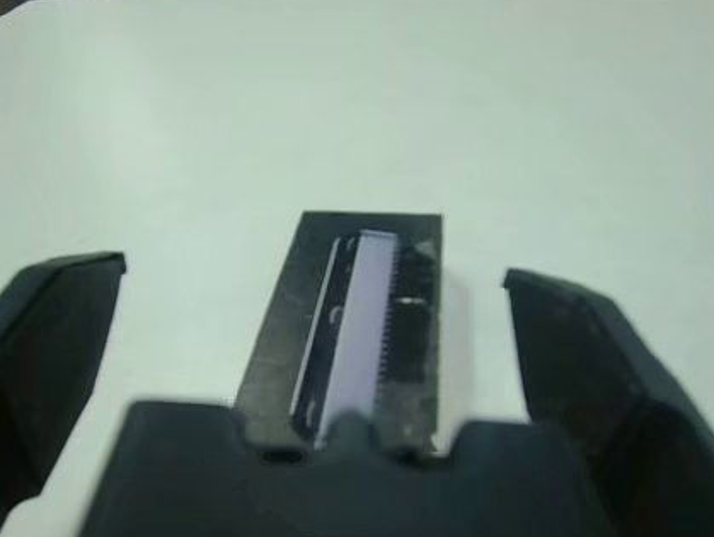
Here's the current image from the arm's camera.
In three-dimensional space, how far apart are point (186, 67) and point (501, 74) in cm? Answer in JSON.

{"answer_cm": 26.1}

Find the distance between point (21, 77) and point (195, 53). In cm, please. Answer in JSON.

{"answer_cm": 17.7}

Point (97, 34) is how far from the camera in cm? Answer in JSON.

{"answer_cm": 55.8}

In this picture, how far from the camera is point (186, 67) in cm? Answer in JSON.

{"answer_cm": 44.2}

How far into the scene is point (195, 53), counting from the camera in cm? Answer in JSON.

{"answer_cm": 47.0}

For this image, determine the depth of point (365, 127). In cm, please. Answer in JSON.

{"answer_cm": 32.5}

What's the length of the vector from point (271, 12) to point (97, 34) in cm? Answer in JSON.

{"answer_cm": 19.9}

